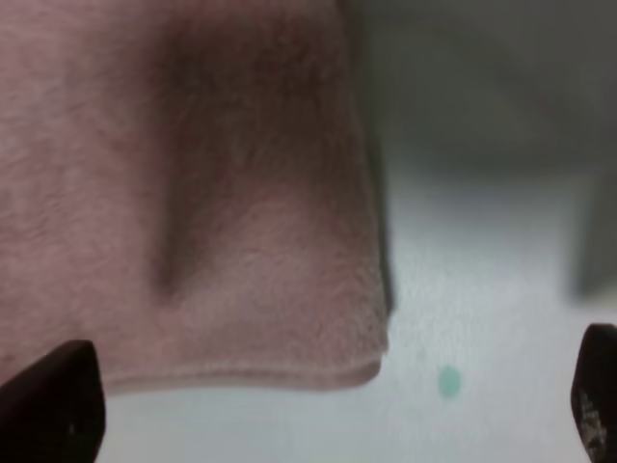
Straight-line distance, the surface at 578,92 to the surface at 143,253: 11.4 cm.
Straight-line distance, the surface at 317,199 to the surface at 287,122: 2.0 cm.
Straight-line distance, the surface at 147,30 to the surface at 323,359: 9.1 cm.
From where the picture was taken, the surface at 317,199 is about 14.4 cm away.
Comparing the surface at 143,253 with the surface at 147,30, the nearer to the camera is the surface at 147,30.
Looking at the surface at 323,359 and the surface at 578,92, the camera sits closer to the surface at 578,92.
